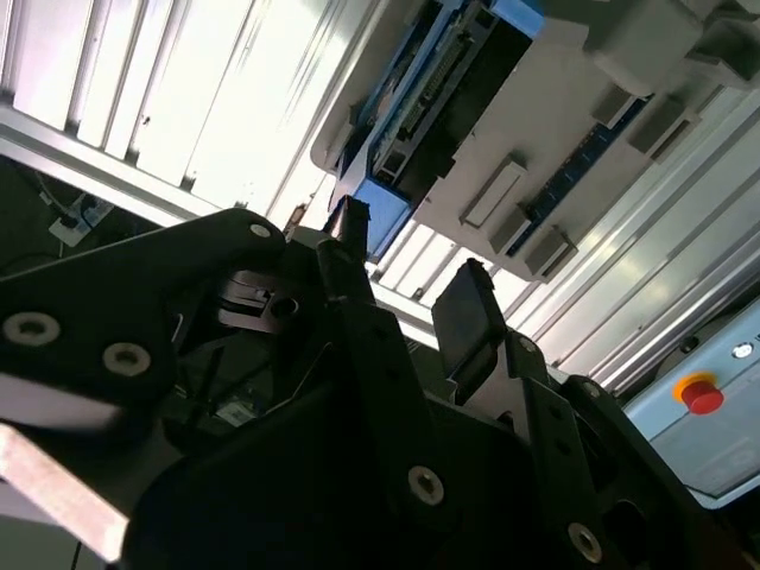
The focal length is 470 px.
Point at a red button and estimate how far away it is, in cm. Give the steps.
Position in the image: (703, 398)
Edge pixels: (693, 383), (712, 412)
Size in pixels = √((712 - 693)² + (412 - 383)²) = 35 px
Physical size ≈ 3.0 cm
Distance from the camera = focal length · physical size / size in pixels = 470 · 3.0 / 35 = 40.3 cm
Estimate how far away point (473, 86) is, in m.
0.160
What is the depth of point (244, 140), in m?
0.325
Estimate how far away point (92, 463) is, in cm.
6.1
